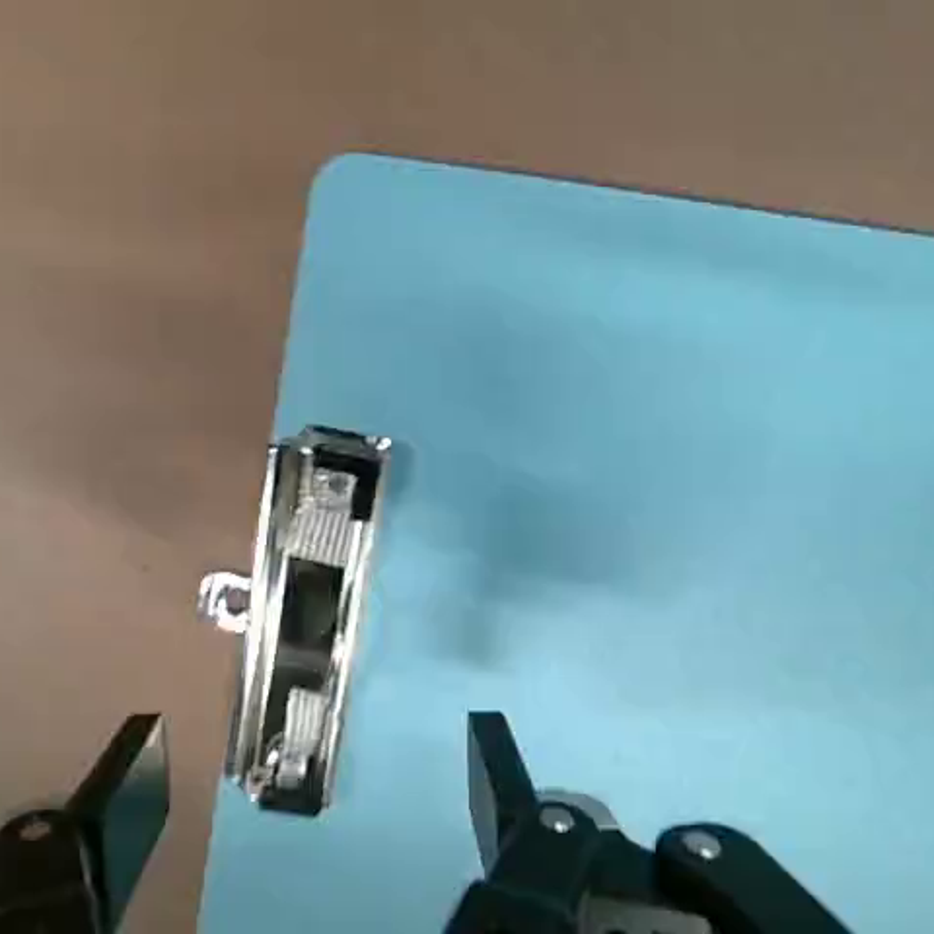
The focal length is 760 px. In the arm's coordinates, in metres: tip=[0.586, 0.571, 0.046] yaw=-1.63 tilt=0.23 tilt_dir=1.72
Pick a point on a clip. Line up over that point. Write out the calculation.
Clip: at (304, 619)
Spot straight below the gripper: (349, 685)
Gap right in the picture ≈ -0.010 m
Gap up in the picture ≈ 0.016 m
Picture right, in the arm's axes = (cos(yaw), sin(yaw)) = (cos(-1.63), sin(-1.63)) = (-0.059, -0.998)
Picture up, in the arm's axes = (-sin(yaw), cos(yaw)) = (0.998, -0.059)
Move = gap right × picture right + gap up × picture up = -0.010 × (-0.059, -0.998) + 0.016 × (0.998, -0.059) = (0.017, 0.009) m
New position = tip + move = (0.586, 0.571) + (0.017, 0.009) = (0.603, 0.580) m
Distance to move = √(0.017² + 0.009²) = 0.019 m
Already lined up (within 0.02 m)? 0.019 < 0.02, so yes
